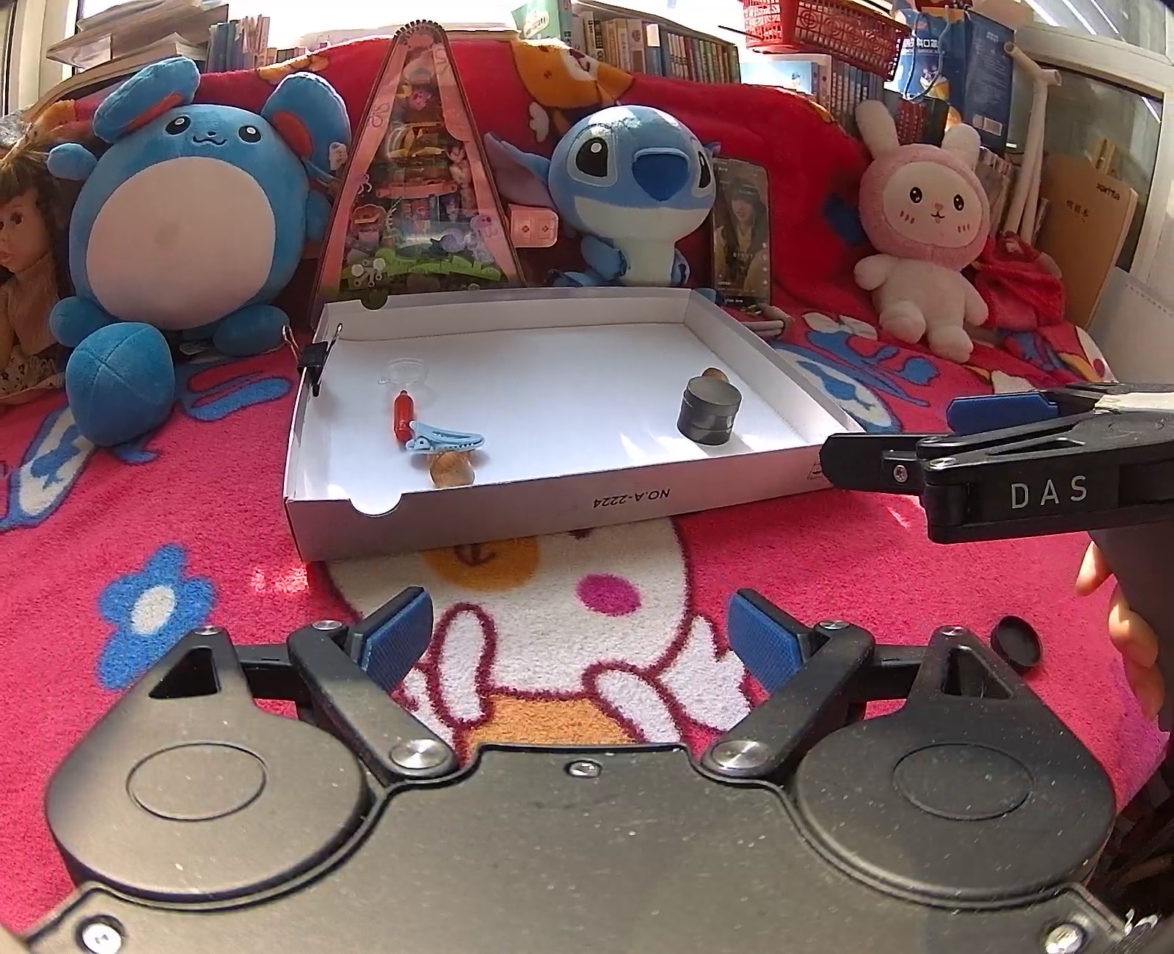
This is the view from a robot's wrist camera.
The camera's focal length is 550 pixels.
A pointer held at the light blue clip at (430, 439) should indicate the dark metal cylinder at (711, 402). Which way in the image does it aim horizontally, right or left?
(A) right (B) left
(A) right
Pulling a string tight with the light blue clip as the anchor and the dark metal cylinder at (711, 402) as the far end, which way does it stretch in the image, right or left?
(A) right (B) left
(A) right
